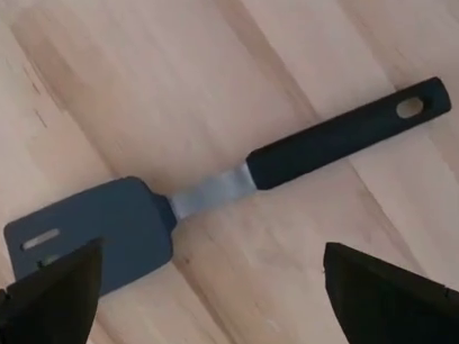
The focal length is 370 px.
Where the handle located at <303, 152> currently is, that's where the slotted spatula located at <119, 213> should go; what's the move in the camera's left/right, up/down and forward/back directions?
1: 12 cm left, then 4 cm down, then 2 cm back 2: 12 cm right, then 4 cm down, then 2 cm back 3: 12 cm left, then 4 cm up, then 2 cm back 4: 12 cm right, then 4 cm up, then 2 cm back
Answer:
4
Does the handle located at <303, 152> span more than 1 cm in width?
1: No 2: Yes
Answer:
2
